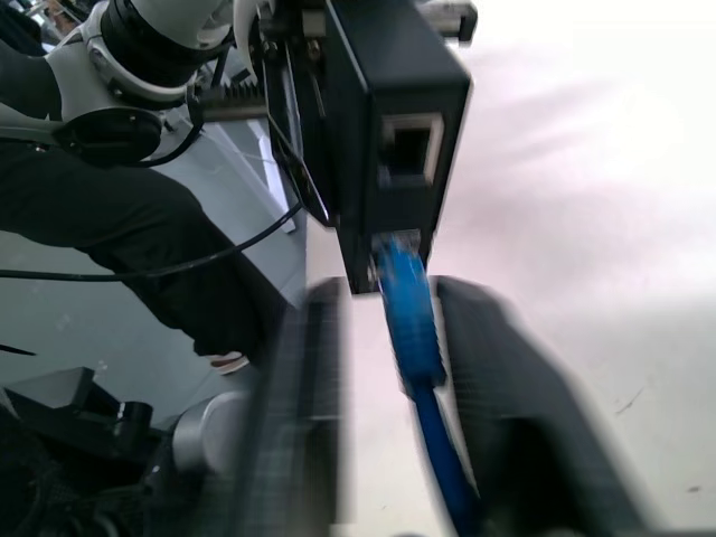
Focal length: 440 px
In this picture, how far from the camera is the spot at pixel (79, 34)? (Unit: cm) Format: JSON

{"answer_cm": 24.3}

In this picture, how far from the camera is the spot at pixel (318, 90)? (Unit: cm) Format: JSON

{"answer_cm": 11.6}

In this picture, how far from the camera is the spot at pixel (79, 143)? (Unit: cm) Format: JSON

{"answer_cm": 26.6}

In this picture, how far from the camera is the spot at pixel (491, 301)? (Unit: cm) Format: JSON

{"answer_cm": 8.2}

